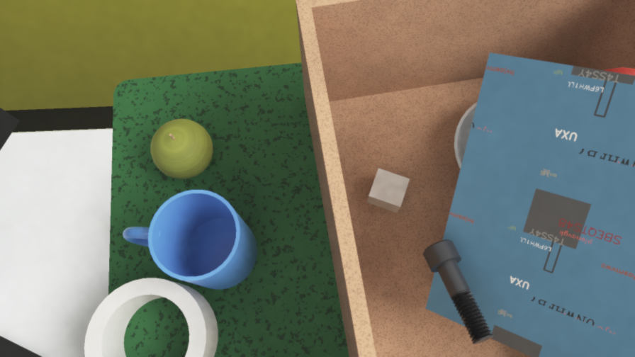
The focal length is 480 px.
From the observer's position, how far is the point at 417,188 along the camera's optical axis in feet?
1.618

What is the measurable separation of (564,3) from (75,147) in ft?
1.639

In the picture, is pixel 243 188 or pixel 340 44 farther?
pixel 243 188

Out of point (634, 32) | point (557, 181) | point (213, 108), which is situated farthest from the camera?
point (213, 108)

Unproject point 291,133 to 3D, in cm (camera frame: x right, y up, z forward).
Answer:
(-2.8, 4.9, 51.6)

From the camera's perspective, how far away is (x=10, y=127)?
0.372 m

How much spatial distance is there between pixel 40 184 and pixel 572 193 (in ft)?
1.632

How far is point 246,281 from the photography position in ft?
1.547

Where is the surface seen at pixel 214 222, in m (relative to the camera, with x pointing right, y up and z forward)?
(-0.105, -0.044, 0.485)

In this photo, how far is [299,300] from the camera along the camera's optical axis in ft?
1.527

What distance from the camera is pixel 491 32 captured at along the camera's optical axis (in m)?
0.439

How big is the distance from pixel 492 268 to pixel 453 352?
0.129 meters

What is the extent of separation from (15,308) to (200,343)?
20.4 centimetres

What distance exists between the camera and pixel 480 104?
34.3 cm

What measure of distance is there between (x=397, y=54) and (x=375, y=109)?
0.266ft

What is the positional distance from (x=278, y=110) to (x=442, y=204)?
20.1 cm

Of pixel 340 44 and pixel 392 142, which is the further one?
pixel 392 142

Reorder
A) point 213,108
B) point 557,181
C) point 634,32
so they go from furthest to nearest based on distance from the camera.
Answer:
point 213,108
point 634,32
point 557,181

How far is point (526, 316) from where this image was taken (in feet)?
1.152

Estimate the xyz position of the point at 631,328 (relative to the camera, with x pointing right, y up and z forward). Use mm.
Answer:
(206, -98, 314)

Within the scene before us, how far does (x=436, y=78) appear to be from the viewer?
51.3 centimetres

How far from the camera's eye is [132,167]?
508mm
